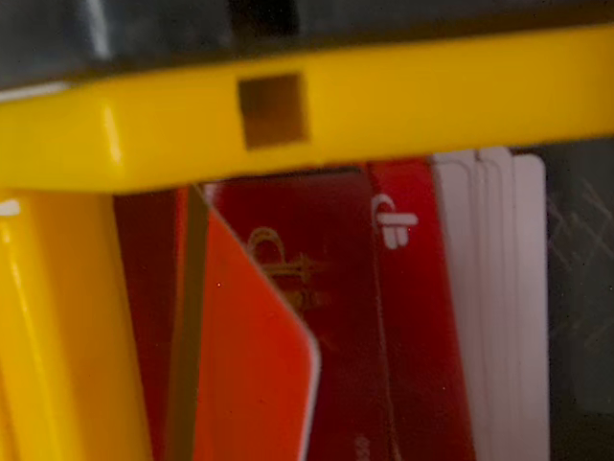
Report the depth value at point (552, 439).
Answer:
14.5 cm
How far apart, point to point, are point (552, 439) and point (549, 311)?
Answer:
2.8 cm
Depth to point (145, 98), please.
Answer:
6.1 cm
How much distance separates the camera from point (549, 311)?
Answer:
13.8 cm
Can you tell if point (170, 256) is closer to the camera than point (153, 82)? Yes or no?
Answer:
no
